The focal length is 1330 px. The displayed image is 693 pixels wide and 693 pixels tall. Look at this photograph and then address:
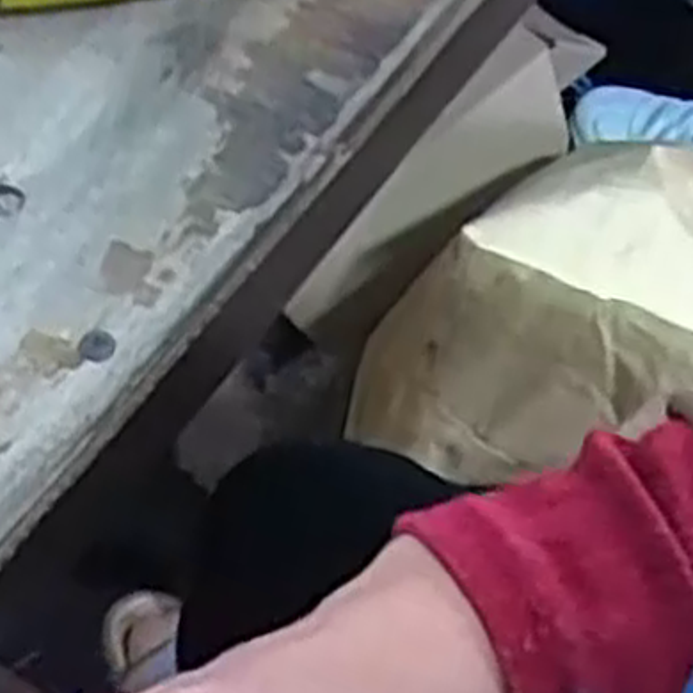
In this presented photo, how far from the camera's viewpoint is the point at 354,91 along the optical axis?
348 mm

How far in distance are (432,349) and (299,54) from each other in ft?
1.233

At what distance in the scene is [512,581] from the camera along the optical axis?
0.253 metres

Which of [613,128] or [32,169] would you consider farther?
[613,128]

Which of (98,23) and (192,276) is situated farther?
(98,23)

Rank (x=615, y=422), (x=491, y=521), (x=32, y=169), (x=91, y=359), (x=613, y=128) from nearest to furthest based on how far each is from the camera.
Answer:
(x=491, y=521) < (x=91, y=359) < (x=32, y=169) < (x=615, y=422) < (x=613, y=128)

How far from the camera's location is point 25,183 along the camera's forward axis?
0.329 metres

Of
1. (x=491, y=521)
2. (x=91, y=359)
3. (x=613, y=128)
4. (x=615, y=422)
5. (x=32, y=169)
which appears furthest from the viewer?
(x=613, y=128)

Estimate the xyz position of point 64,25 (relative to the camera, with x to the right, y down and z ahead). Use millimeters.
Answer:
(-77, -88, 359)

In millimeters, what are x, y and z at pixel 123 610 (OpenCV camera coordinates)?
(-145, 172, 852)

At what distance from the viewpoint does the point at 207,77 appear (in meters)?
0.351

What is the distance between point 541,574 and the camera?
0.254 meters

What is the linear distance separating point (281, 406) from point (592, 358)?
32.0 centimetres

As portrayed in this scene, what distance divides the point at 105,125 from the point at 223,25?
0.147 feet

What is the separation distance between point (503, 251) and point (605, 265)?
0.083 meters

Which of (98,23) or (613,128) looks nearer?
(98,23)

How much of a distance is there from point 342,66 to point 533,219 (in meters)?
0.436

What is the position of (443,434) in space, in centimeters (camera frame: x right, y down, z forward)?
(5.0, 4.6, 70.2)

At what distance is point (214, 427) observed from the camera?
975mm

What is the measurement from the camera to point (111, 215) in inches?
12.70

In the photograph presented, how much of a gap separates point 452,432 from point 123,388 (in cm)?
41.6

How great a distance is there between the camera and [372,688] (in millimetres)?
233

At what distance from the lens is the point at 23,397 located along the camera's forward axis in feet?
0.963
